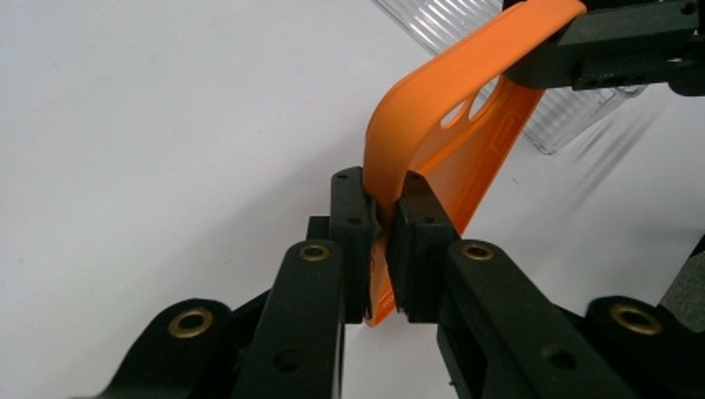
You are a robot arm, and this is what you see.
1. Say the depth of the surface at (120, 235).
About 211 millimetres.
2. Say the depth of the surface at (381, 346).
About 207 millimetres.
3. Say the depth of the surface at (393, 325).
About 213 millimetres.
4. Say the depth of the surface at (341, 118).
About 263 millimetres.
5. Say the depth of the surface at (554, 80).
About 97 millimetres.
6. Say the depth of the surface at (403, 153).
About 81 millimetres.
